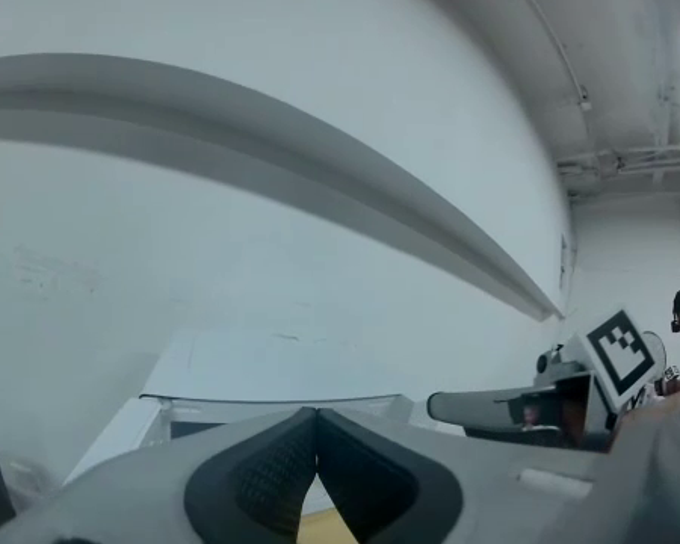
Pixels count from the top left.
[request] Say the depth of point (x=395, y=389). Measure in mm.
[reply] about 343 mm
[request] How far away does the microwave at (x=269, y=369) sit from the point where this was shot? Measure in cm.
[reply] about 31.1 cm
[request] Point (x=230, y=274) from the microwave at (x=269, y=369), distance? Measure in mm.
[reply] about 281 mm
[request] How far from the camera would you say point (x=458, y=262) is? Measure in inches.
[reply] about 38.8 in
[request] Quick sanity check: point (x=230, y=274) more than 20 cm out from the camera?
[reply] yes
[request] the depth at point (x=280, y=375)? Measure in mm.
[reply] about 297 mm
